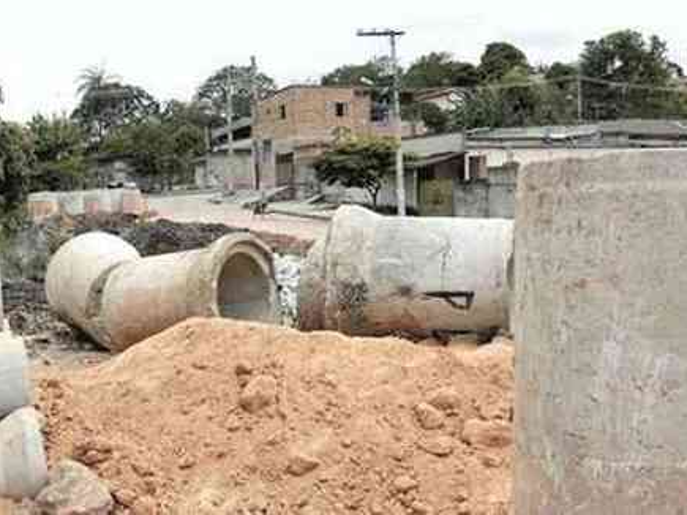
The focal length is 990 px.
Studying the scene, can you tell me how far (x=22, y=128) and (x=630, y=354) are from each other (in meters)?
19.3

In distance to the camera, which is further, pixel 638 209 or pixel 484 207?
pixel 484 207

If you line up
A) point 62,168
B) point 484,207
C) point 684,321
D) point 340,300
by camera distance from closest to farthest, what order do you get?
1. point 684,321
2. point 340,300
3. point 484,207
4. point 62,168

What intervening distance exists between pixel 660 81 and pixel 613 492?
5573 centimetres

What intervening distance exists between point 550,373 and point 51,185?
112ft

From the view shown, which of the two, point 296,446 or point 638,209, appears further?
point 296,446

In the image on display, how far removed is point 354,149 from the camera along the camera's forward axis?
113 feet

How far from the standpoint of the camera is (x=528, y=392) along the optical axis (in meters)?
2.68

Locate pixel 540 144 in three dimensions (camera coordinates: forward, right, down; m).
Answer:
(36.65, 7.25, -4.16)

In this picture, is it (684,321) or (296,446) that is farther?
(296,446)

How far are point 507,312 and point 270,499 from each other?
4.11m

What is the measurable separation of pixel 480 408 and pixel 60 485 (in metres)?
2.12

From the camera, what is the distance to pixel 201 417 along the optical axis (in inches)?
207

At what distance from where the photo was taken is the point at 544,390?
2.58 m

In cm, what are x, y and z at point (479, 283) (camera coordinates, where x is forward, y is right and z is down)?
(826, 113, 22)

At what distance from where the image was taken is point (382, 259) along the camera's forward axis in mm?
8381

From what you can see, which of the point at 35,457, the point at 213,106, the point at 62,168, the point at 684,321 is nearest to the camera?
the point at 684,321

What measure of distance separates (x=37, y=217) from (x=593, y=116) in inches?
1294

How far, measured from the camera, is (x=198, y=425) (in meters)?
5.18

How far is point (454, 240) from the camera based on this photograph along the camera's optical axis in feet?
27.6

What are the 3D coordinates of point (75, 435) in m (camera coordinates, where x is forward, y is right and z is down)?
(5.07, -1.39, 0.92)

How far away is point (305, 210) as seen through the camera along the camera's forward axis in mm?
37254

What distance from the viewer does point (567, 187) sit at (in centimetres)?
247
